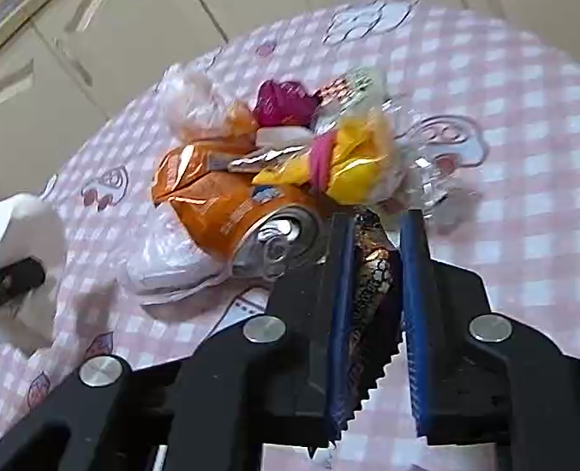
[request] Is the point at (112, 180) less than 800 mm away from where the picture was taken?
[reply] yes
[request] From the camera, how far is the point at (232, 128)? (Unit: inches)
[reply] 11.1 in
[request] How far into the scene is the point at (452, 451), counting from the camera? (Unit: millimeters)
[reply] 194 mm
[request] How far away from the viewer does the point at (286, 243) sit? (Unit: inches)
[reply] 10.4 in
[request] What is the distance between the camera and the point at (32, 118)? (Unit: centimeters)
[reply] 115.1 cm
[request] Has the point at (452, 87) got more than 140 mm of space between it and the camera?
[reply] yes
